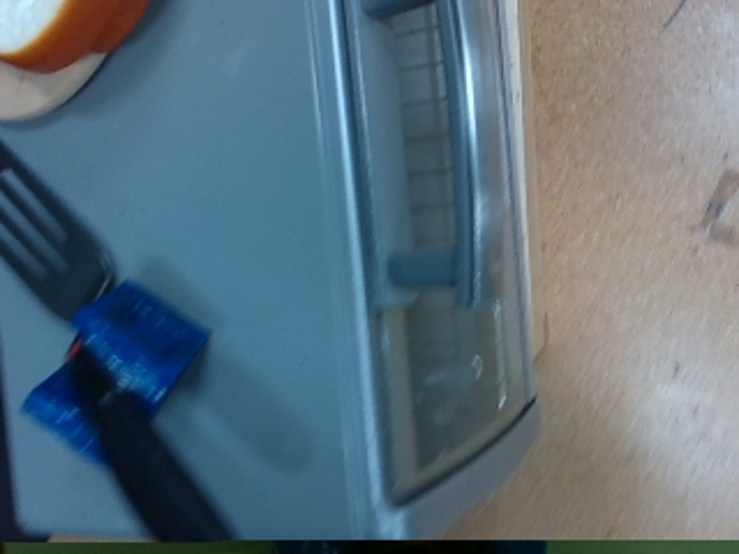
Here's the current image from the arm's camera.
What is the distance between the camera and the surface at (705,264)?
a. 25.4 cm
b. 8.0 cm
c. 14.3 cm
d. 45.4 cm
d

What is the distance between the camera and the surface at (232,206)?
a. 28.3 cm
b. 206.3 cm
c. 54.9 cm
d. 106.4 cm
a

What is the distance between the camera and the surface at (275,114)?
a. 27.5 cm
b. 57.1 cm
a

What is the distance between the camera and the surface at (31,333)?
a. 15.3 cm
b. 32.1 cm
b

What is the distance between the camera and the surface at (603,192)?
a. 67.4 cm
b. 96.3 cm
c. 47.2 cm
c

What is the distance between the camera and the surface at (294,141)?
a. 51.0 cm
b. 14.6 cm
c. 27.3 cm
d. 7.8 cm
c

